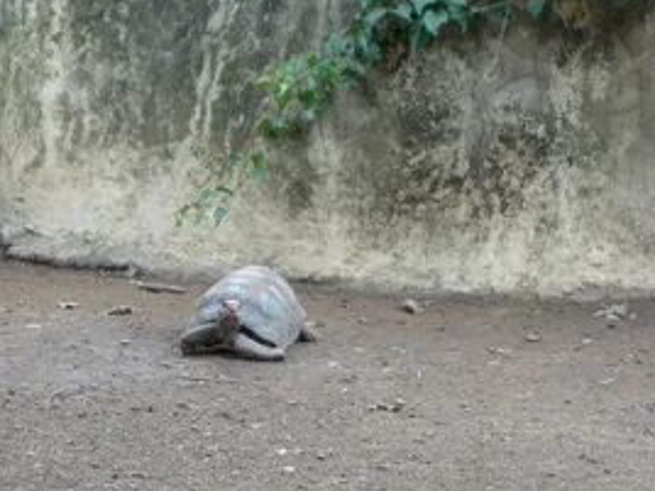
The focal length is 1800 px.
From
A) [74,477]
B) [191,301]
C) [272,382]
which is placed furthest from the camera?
[191,301]

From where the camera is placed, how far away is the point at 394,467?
197 inches

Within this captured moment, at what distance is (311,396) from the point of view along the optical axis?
572 cm

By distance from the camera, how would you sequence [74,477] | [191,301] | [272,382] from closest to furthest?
1. [74,477]
2. [272,382]
3. [191,301]

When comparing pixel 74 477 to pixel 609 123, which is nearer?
pixel 74 477

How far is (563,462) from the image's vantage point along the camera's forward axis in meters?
5.08

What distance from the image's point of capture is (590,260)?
706 cm

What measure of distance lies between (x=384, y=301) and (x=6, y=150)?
1850 mm

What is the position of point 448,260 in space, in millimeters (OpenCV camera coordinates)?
(472, 58, 7097)

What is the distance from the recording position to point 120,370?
591 centimetres

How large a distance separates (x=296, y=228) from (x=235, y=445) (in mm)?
2173

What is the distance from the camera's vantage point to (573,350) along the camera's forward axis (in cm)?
636

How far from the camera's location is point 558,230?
278 inches

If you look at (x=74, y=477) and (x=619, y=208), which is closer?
(x=74, y=477)

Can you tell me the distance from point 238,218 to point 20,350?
1463mm

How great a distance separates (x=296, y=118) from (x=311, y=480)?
2.53m

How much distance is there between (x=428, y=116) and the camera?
7092 millimetres

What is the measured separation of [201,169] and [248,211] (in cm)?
27

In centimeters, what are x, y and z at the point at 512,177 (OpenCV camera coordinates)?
(71, -26, 706)

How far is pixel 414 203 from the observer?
23.3 ft

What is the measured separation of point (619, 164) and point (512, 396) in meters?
1.61

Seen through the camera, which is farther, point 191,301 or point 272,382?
point 191,301

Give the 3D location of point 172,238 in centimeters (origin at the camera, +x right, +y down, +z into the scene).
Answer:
(-63, -3, 736)
